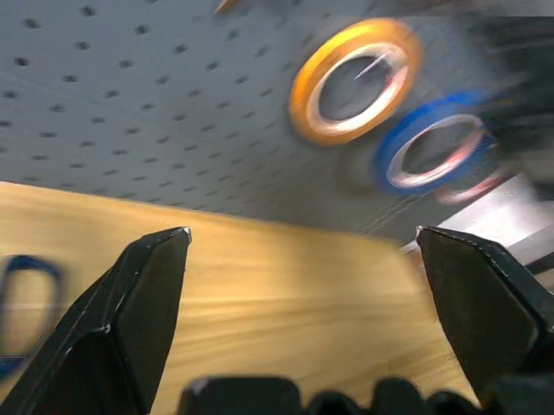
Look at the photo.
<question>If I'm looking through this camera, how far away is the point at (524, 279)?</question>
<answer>6.9 centimetres.</answer>
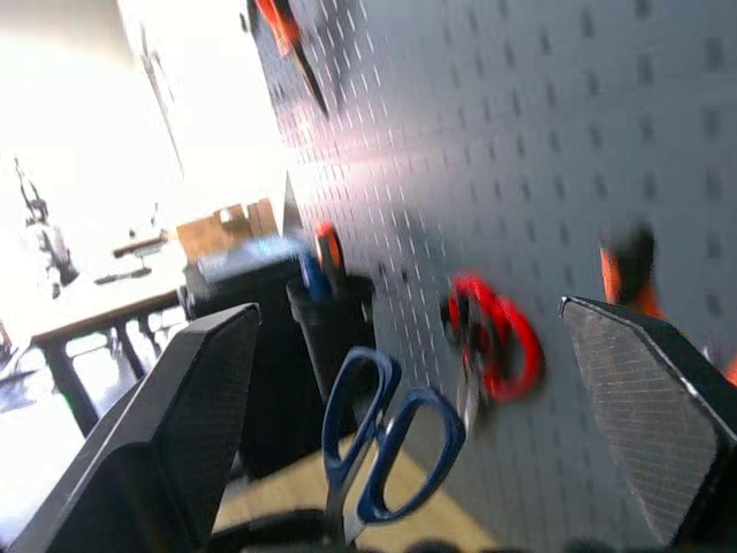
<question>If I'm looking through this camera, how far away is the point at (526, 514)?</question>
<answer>36.5 centimetres.</answer>
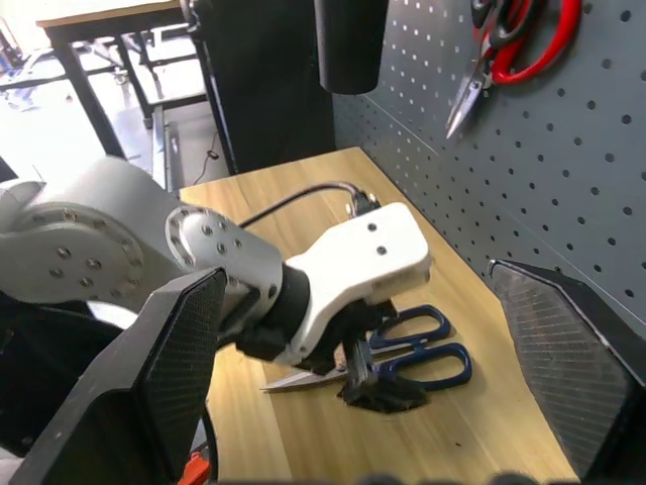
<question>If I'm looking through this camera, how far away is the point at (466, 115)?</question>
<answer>35.4 centimetres.</answer>
